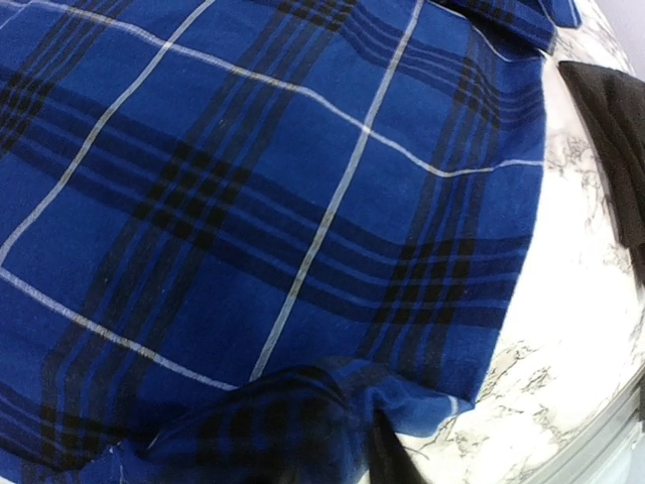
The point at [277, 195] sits 133 millimetres from the camera.
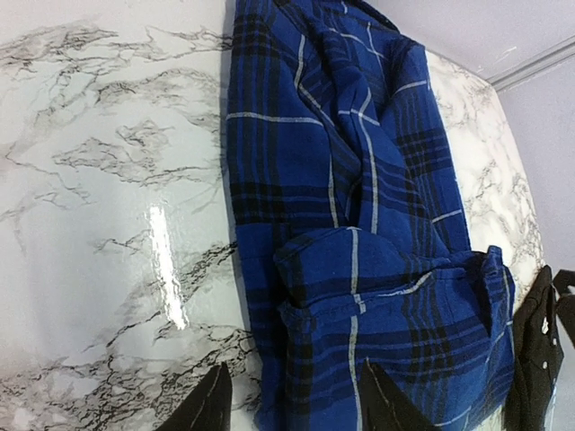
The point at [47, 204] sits 126 millimetres from the camera.
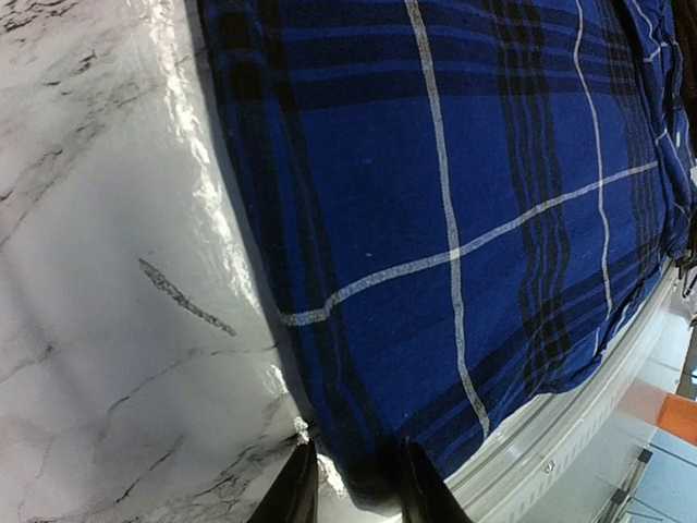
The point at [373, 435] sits 99 millimetres from the camera.
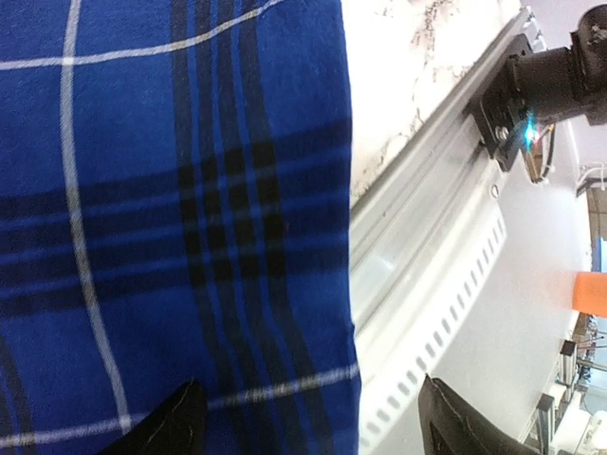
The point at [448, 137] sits 185 millimetres from the camera.
